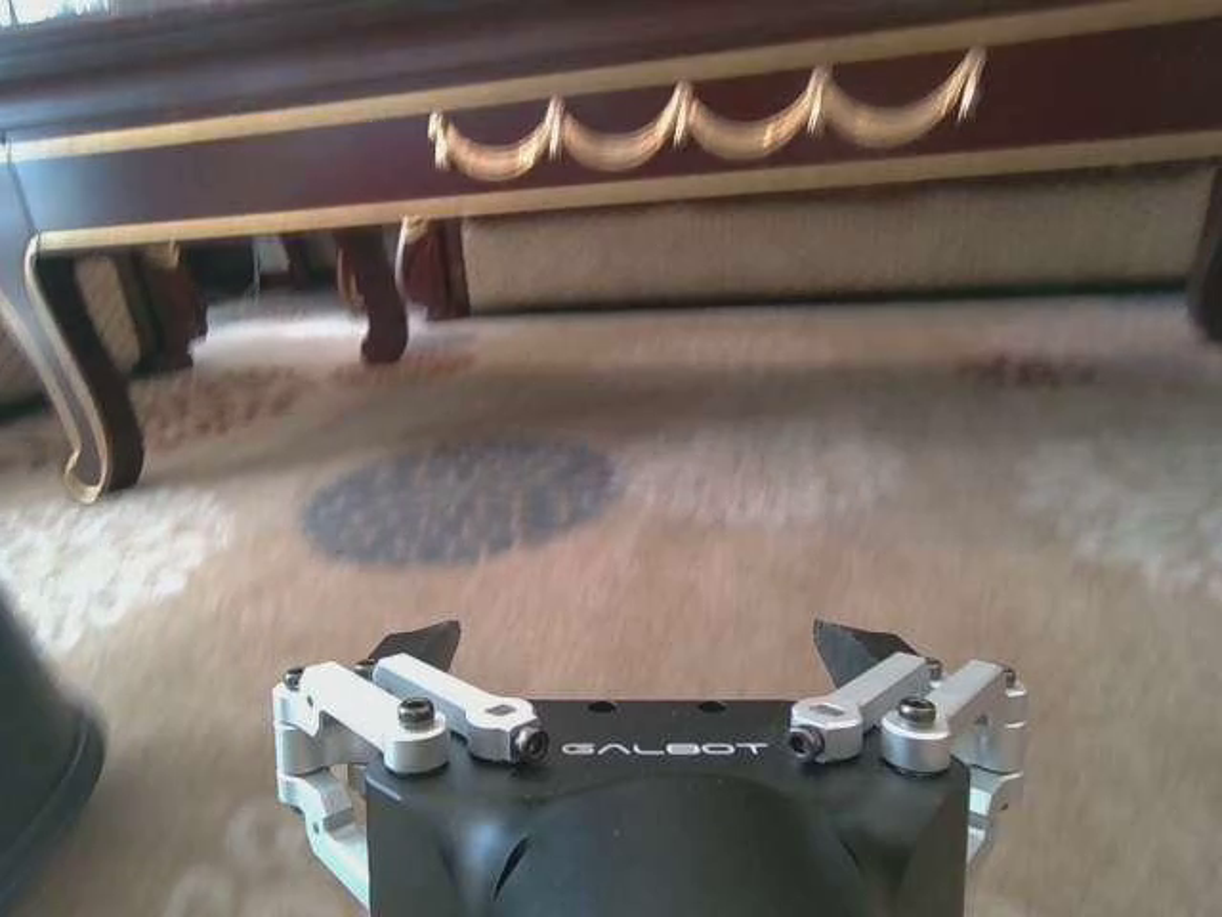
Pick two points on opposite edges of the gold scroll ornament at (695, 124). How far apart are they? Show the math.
Physical size ≈ 45.1 cm
Edge pixels: (437, 155), (977, 92)
Apparent size = sqrt((977 - 437)^2 + (155 - 92)^2) = 544 px
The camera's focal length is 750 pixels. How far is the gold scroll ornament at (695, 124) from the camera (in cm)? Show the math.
Depth = focal length * physical size / apparent size = 750 * 45.1 / 544 = 62.2 cm
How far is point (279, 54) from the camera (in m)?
0.674
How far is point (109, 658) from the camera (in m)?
0.597
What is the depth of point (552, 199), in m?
0.678
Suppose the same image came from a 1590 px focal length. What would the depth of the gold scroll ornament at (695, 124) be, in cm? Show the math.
Depth = focal length * physical size / apparent size = 1590 * 45.1 / 544 = 131.8 cm
